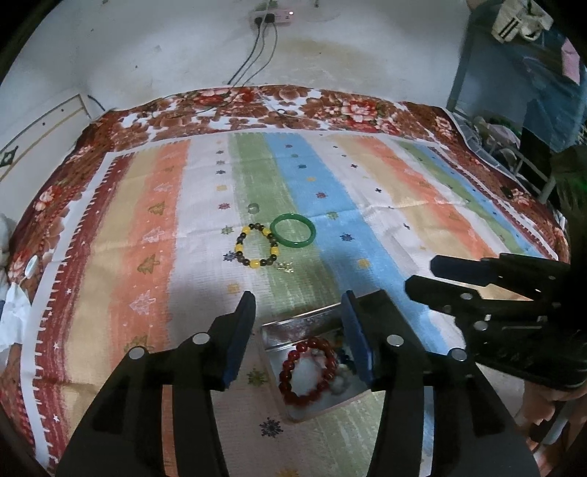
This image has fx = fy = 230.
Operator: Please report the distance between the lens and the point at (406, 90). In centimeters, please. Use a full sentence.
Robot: The distance between the lens and the point at (406, 90) is 98.2 centimeters.
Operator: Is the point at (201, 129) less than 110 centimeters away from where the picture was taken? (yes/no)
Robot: yes
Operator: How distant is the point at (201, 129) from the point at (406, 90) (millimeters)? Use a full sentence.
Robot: The point at (406, 90) and the point at (201, 129) are 1136 millimeters apart.
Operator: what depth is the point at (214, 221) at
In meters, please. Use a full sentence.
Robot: The point at (214, 221) lies at roughly 0.366 meters from the camera.
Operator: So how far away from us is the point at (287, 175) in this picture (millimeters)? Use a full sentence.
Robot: The estimated depth of the point at (287, 175) from the camera is 487 millimeters.
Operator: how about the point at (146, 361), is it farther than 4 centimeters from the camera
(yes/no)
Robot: yes
